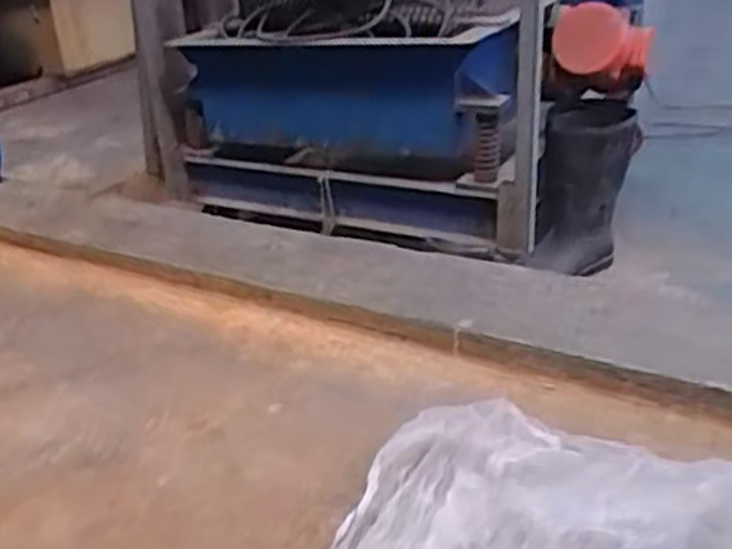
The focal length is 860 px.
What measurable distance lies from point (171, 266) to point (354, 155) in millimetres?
405

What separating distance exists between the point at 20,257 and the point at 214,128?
0.459 metres

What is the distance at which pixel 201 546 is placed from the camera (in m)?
0.885

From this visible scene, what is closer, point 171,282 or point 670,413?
point 670,413

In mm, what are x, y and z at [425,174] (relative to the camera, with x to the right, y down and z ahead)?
(105, -179, 1562)

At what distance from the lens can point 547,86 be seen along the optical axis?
71.92 inches

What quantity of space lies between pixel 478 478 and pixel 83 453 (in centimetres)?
57.6

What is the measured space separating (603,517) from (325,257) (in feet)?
2.827

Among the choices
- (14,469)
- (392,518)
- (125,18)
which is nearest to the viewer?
(392,518)

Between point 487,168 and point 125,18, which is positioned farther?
point 125,18

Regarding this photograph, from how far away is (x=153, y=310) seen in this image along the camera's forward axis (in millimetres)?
1354

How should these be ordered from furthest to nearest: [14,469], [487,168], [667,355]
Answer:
[487,168] > [667,355] > [14,469]

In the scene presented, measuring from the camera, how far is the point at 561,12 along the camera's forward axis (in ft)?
5.382

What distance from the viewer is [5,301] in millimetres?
1375

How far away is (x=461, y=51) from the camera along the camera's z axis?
4.576 feet

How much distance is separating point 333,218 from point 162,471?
773 mm

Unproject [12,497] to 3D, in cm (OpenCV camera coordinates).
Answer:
(-40.1, 25.4, 93.5)

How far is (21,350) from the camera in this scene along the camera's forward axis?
49.65 inches

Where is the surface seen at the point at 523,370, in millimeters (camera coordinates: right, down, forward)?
(205, 126, 1143)

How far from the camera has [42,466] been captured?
982 mm

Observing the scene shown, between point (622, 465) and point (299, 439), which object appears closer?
point (622, 465)

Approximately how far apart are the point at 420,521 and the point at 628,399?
0.574 meters

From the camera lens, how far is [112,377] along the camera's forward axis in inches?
45.64
